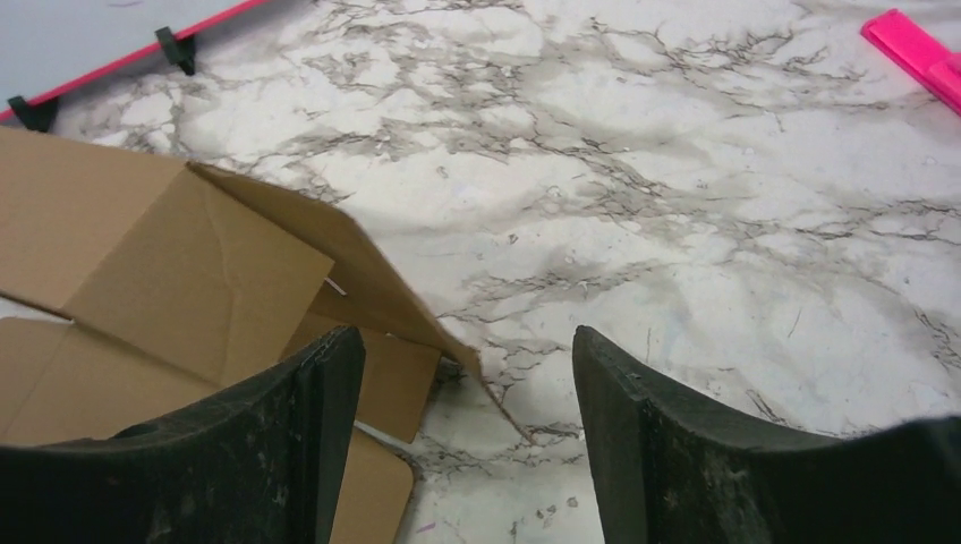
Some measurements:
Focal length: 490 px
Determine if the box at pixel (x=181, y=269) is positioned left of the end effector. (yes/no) yes
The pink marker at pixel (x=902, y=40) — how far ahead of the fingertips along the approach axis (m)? Close to 0.252 metres.
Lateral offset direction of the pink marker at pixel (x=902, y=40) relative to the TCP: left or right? Confirmed: right.
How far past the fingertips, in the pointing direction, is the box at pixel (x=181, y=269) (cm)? It's 2.0 centimetres.
